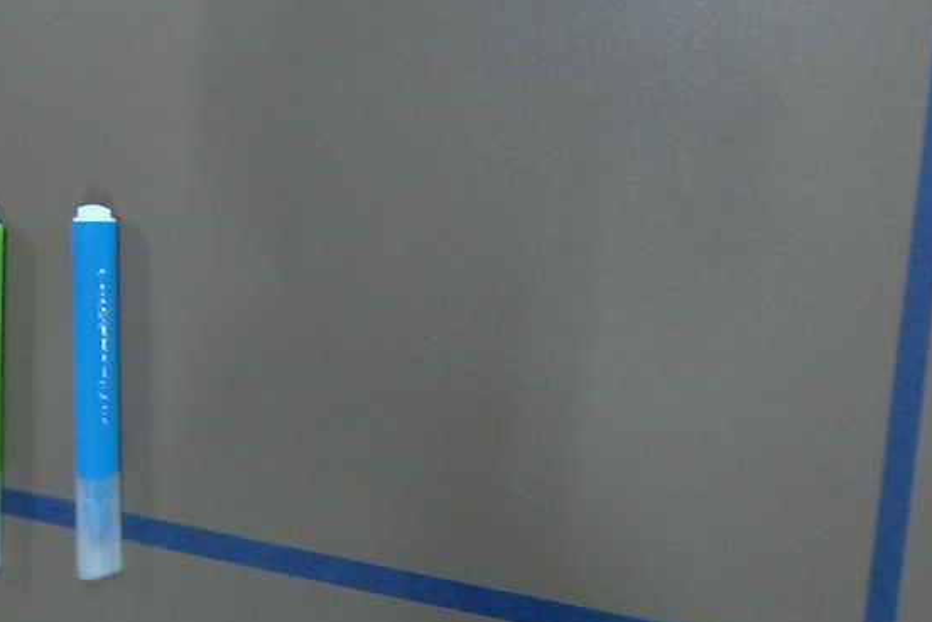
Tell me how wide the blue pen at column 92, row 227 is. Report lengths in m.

Width-wise, the blue pen at column 92, row 227 comes in at 0.015 m.

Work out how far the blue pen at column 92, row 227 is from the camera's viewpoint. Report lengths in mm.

The range from the camera to the blue pen at column 92, row 227 is 286 mm.

